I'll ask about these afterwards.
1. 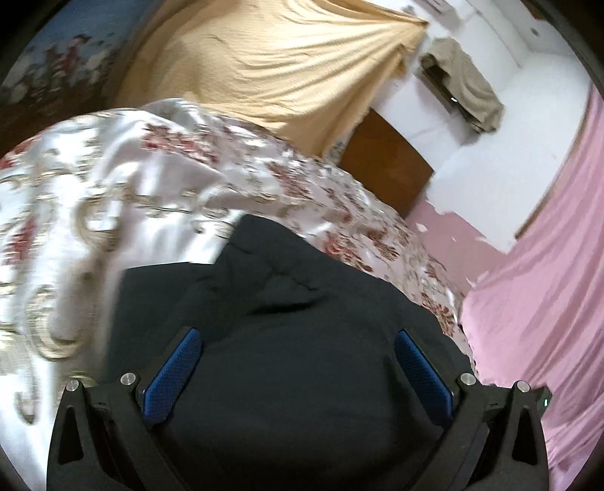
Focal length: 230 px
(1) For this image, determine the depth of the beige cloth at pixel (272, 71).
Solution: 68.1 cm.
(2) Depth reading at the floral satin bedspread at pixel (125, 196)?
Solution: 14.7 cm.
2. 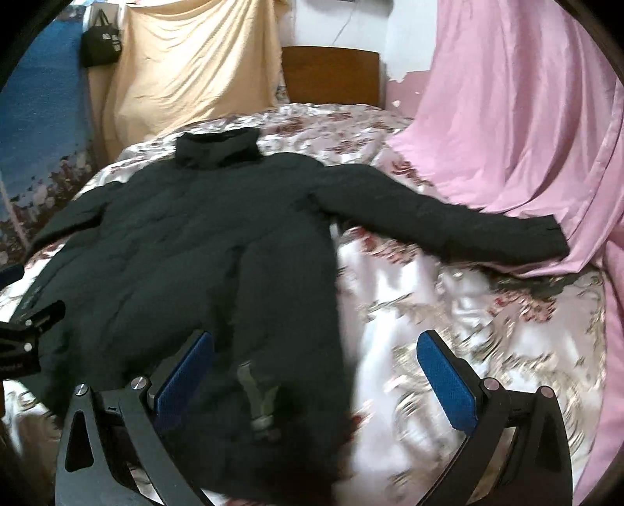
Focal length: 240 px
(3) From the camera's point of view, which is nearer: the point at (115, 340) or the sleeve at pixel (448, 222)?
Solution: The point at (115, 340).
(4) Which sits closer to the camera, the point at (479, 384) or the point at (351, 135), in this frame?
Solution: The point at (479, 384).
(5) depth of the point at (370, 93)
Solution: 132.5 cm.
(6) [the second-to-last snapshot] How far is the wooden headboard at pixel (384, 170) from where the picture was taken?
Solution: 130.0 cm.
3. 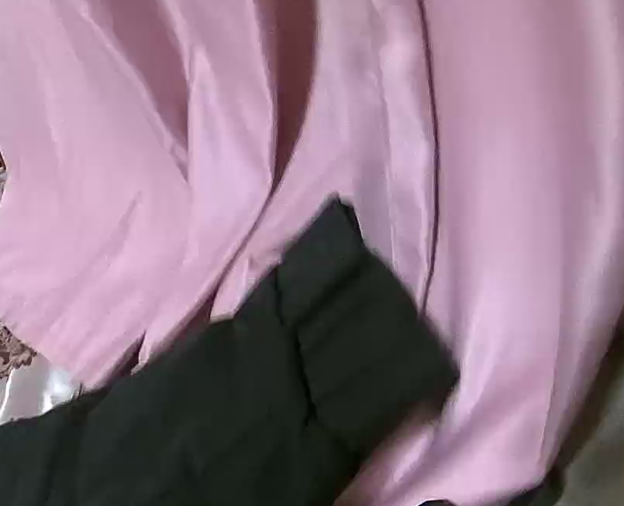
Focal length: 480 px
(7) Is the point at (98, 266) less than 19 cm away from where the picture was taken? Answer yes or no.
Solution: No.
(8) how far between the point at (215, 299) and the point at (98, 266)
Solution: 13.7 cm.
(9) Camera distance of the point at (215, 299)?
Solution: 27.5 cm.
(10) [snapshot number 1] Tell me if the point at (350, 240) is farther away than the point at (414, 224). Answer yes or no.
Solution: No.
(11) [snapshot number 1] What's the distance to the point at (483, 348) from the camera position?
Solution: 50.1 cm.
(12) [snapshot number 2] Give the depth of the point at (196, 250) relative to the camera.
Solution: 27.4 cm.
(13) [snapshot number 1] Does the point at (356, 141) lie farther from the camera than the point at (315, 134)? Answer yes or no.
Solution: Yes.
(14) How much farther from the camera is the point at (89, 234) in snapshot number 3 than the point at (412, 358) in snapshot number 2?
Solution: 21.7 cm.
